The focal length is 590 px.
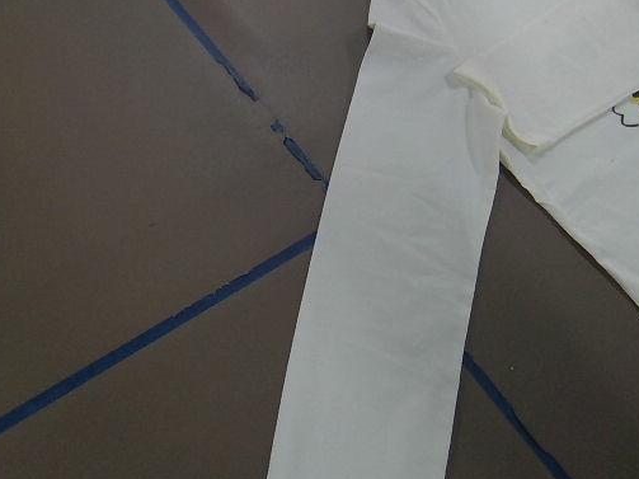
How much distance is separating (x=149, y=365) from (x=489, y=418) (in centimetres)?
25.3

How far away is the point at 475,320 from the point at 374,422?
12.0 centimetres

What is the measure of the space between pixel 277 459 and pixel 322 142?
27.2 centimetres

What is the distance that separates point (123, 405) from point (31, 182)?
0.653ft

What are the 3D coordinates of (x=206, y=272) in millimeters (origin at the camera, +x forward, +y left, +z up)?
(458, 88, -26)

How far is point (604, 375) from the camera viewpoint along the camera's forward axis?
0.47m

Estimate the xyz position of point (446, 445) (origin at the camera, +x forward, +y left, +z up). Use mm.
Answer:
(428, -91, -148)

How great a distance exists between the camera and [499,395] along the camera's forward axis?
45.2 centimetres

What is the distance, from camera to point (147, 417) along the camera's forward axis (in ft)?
1.32

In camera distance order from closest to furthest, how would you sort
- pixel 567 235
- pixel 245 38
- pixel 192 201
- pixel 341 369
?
pixel 341 369, pixel 192 201, pixel 567 235, pixel 245 38

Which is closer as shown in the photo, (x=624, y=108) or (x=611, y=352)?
(x=611, y=352)

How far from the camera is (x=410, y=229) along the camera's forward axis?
506mm

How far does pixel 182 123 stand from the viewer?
517 millimetres

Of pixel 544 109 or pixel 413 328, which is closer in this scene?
pixel 413 328

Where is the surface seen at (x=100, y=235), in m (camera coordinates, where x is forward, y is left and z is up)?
(0.456, 0.171, 0.003)

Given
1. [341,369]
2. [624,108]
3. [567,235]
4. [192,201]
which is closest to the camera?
[341,369]

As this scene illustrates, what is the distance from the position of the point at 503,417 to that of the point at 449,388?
0.04 metres

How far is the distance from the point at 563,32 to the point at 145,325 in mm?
533

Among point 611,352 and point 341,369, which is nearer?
point 341,369

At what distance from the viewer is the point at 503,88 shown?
59.7cm

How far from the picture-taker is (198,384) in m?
0.42

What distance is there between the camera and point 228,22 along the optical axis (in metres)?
0.58

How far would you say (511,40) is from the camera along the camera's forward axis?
63.2 cm
